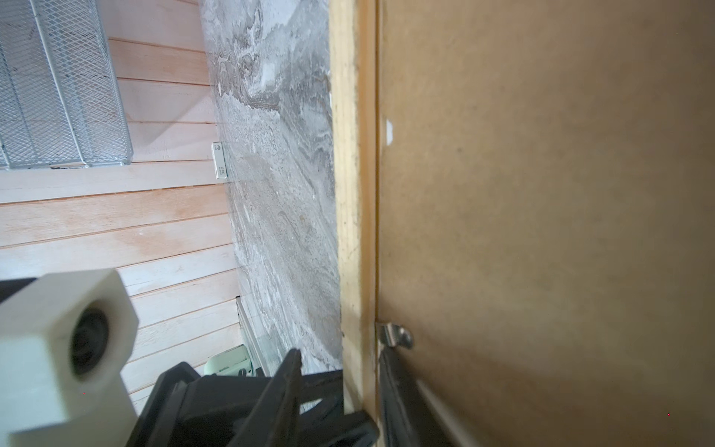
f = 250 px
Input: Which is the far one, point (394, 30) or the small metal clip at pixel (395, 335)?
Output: the small metal clip at pixel (395, 335)
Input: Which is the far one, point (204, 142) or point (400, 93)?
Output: point (204, 142)
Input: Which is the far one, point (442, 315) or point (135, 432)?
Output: point (135, 432)
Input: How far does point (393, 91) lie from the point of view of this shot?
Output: 74 millimeters
